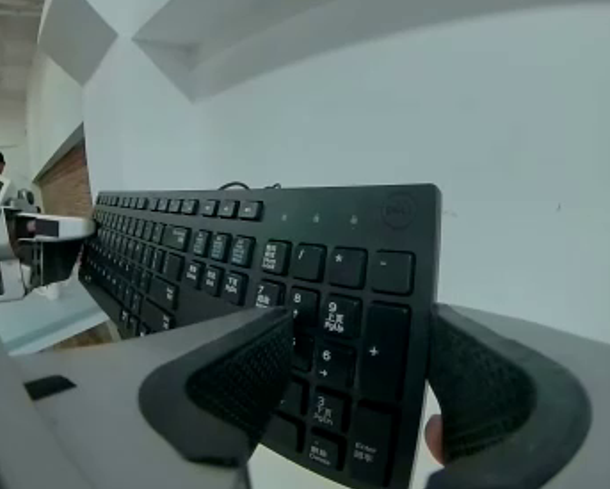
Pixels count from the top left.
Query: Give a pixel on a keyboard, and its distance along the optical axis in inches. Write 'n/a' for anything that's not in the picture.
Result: (315, 296), 5 inches
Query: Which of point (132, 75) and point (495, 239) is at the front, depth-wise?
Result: Point (495, 239).
